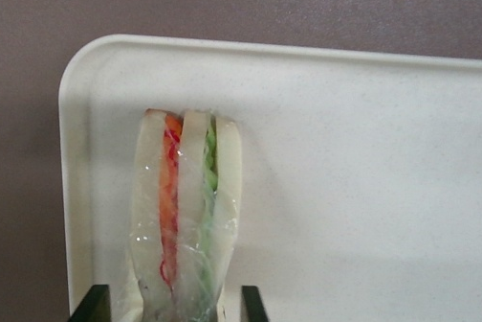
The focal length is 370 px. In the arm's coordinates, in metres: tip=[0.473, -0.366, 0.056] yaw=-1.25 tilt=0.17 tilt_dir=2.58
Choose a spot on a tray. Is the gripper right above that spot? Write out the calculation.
Tray: at (372, 240)
Going straight down, the gripper lands at: (176, 301)
Offset right in the image ≈ 0.098 m
Offset up in the image ≈ 0.010 m
Image right, in the arm's axes = (cos(yaw), sin(yaw)) = (cos(-1.25), sin(-1.25)) = (0.315, -0.949)
Image up, in the arm's axes = (-sin(yaw), cos(yaw)) = (0.949, 0.315)
Move = offset right * image right + offset up * image up = 0.098 * (0.315, -0.949) + 0.010 * (0.949, 0.315) = (0.040, -0.090) m
New position = tip + move = (0.473, -0.366) + (0.040, -0.090) = (0.513, -0.456) m
Distance to move = sqrt(0.040^2 + (-0.090)^2) = 0.098 m
Lined up (within 0.02 m)? 0.098 >= 0.02, so no
